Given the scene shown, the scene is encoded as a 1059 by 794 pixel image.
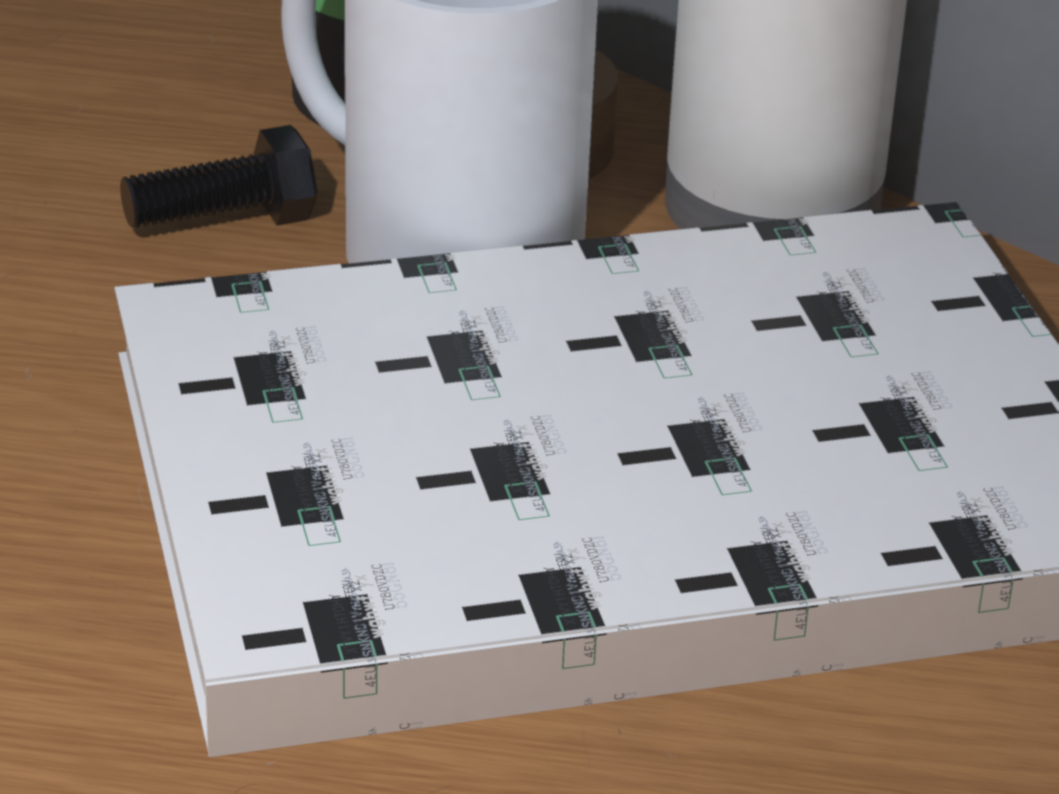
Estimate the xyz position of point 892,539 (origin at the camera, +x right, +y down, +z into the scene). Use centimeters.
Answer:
(8.8, 3.5, 68.1)

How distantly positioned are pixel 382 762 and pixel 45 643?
0.091 m

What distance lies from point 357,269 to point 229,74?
0.524ft

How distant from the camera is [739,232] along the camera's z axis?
79.5cm

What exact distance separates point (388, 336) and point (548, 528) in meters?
0.091

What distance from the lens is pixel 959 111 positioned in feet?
2.724

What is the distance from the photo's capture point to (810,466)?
70.4 cm

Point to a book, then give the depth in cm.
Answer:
(594, 469), 70.0 cm

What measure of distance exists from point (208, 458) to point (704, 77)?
0.198m

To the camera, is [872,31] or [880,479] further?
[872,31]

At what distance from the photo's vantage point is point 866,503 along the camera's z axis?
69.3 centimetres

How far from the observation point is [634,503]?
689mm

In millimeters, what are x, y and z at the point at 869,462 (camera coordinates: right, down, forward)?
(86, 17, 706)

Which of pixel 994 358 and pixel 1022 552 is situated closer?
pixel 1022 552

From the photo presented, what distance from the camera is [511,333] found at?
74.9 centimetres

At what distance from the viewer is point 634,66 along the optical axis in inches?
35.96

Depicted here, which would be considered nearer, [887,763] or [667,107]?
[887,763]

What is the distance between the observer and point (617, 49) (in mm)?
916
